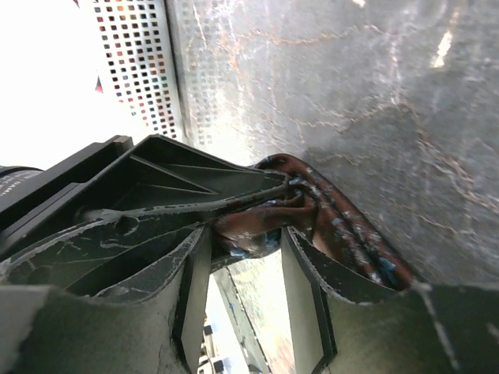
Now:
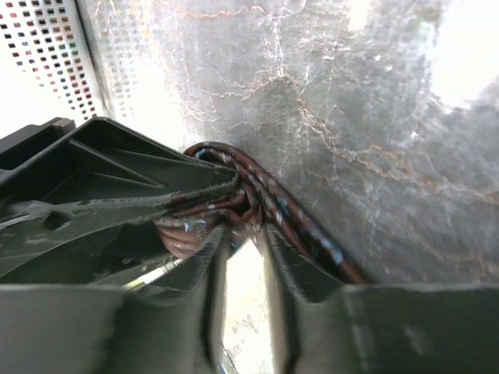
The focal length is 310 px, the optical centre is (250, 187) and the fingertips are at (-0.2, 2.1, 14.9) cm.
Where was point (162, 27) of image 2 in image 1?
[251, 56]
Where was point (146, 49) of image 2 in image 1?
[232, 79]
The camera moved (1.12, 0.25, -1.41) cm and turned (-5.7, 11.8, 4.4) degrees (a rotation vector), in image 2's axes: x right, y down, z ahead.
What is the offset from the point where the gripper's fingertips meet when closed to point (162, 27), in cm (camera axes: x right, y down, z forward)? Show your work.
In image 1: (251, 56)
Lens distortion: small, but the shift is too small to rely on once the turn is undone
Depth by eye ≈ 19.0 cm
Right of the camera ≈ -5.5 cm
Down from the camera ≈ -10.0 cm
Offset = (right, down, depth) − fingertips = (-5.5, -10.0, 19.0) − (-0.2, 2.1, 14.9) = (-5.3, -12.1, 4.1) cm
Between the fingers? no
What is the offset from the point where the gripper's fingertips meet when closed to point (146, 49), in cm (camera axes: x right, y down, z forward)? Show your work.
In image 1: (232, 79)
Lens distortion: small
Without the rotation = (232, 79) rotated by (5.7, -11.8, -4.4) degrees = (154, 43)
Shift in x = 154 − 146 = 8 px, too small to triangulate
Depth by eye ≈ 23.1 cm
Right of the camera = (x − centre x) × depth ÷ focal length = (146 − 250) × 23.1 ÷ 310 = -7.7 cm
Down from the camera = (y − centre y) × depth ÷ focal length = (49 − 187) × 23.1 ÷ 310 = -10.3 cm
Offset = (right, down, depth) − fingertips = (-7.7, -10.3, 23.1) − (-0.2, 2.1, 14.9) = (-7.5, -12.4, 8.2) cm
Between the fingers? no
